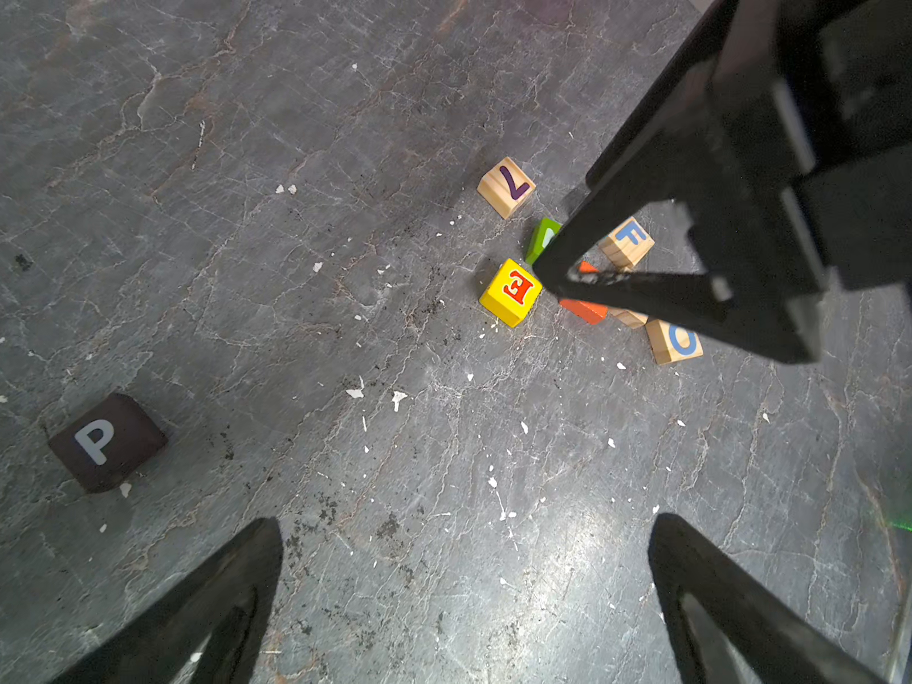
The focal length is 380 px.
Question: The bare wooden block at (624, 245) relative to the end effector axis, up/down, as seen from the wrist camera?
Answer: Up by 0.010 m

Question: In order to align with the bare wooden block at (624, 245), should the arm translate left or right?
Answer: Right

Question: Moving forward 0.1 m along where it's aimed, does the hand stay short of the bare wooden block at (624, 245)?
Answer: Yes

